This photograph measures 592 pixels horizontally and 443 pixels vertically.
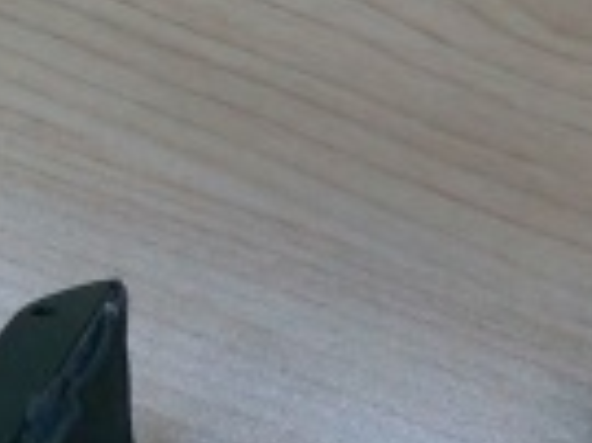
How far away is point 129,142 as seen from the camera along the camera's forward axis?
0.445 feet

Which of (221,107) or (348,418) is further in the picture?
(221,107)

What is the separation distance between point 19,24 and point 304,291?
6.4cm

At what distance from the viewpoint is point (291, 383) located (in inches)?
4.51

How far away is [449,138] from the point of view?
13.5 cm

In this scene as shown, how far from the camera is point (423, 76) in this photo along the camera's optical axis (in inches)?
5.54

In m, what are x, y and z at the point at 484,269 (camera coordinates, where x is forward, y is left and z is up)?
(0.123, -0.024, -0.006)

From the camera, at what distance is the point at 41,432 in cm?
7.0

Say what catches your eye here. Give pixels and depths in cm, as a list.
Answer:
- table [374, 32]: 14.6 cm

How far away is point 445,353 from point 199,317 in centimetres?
3.1

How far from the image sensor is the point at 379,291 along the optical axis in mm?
121

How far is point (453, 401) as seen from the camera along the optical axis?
11.3cm

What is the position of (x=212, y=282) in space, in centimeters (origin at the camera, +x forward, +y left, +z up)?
(12.3, 1.1, -0.8)

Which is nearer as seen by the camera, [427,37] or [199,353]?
[199,353]

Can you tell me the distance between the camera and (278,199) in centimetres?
12.9

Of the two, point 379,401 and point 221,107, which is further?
point 221,107
